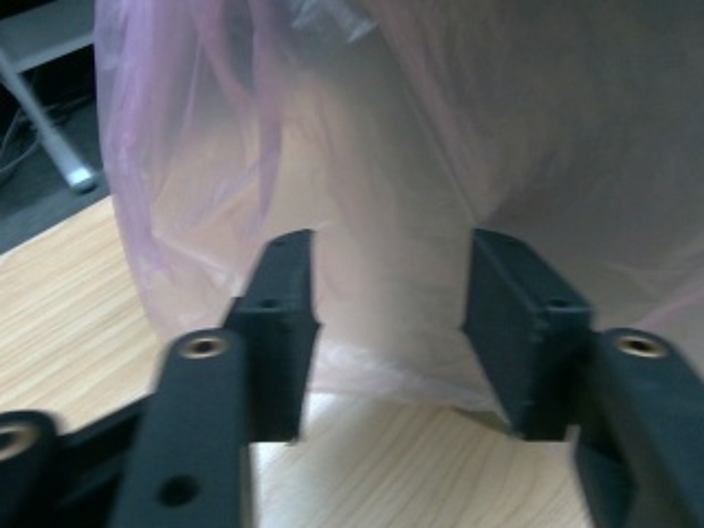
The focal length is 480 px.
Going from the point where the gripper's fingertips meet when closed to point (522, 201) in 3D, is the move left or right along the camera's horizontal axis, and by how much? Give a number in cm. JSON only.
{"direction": "right", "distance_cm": 2.7}

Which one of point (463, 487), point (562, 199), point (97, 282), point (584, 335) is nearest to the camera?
point (584, 335)

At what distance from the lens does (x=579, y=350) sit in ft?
0.249

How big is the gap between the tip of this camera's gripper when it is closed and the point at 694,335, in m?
0.082

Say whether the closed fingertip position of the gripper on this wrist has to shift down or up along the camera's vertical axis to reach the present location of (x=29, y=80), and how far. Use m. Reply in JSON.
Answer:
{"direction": "up", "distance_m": 0.635}

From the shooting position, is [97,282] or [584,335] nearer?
[584,335]

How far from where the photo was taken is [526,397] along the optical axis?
0.259ft

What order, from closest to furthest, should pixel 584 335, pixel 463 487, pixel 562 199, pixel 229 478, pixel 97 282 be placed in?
pixel 229 478
pixel 584 335
pixel 562 199
pixel 463 487
pixel 97 282

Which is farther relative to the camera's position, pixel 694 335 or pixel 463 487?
pixel 463 487

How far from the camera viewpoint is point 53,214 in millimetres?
1387

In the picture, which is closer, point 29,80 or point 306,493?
point 306,493

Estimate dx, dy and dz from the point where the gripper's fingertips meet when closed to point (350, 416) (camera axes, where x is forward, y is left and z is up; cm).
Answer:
(9.7, 1.1, -6.0)

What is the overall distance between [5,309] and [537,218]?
0.300m

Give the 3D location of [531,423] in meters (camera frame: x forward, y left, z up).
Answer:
(0.081, -0.031, -0.027)

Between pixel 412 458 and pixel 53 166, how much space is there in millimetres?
1729

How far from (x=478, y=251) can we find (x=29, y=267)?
304mm

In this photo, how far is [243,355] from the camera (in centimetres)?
7.2

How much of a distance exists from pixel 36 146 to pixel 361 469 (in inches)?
72.69

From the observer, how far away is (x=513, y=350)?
83 mm

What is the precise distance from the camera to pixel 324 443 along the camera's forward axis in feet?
0.668

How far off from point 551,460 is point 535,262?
13.5 centimetres

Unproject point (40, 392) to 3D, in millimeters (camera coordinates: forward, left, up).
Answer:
(236, 155, -64)

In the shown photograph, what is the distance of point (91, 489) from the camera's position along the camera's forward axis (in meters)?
0.062

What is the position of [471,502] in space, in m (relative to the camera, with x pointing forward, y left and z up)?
(0.182, -0.046, -0.092)

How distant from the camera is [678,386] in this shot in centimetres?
6.2

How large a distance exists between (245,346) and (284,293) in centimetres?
1.3

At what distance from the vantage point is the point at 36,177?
4.977 ft
